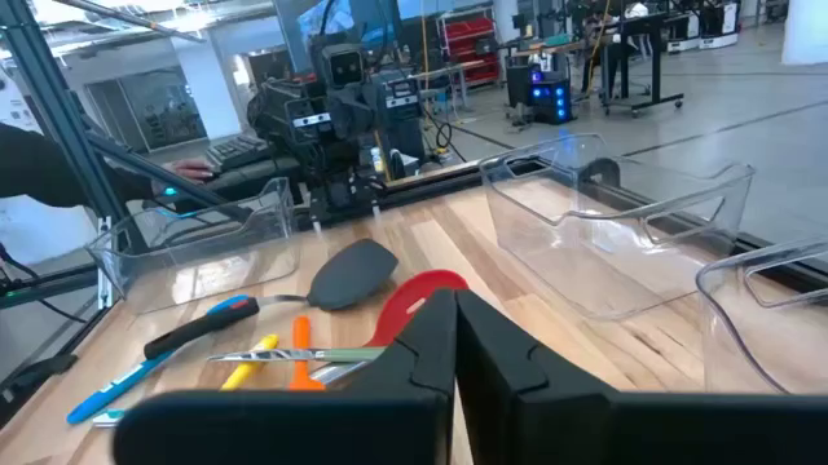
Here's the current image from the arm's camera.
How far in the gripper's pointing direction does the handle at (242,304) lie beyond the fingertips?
Roughly 0.312 meters
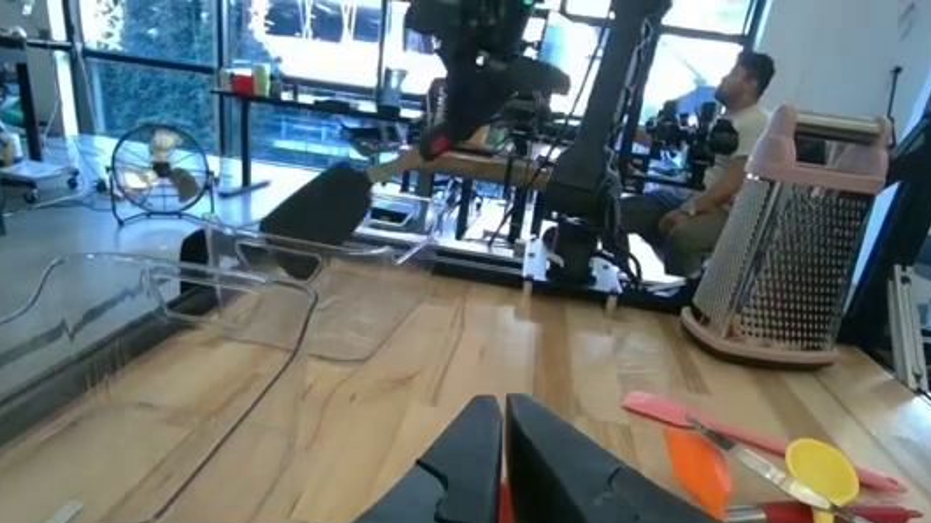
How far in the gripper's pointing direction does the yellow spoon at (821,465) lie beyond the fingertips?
Roughly 0.230 meters
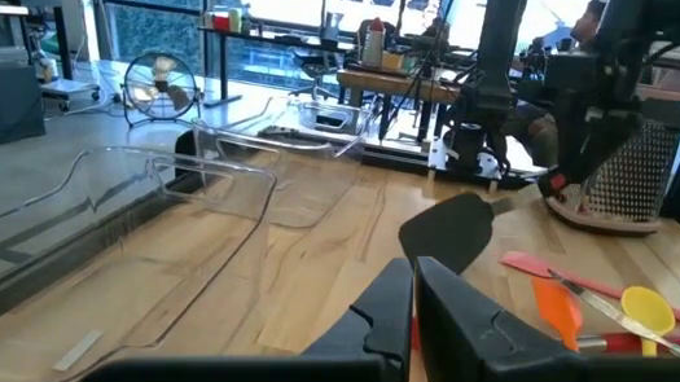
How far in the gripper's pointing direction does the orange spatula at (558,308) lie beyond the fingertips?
Roughly 0.214 meters
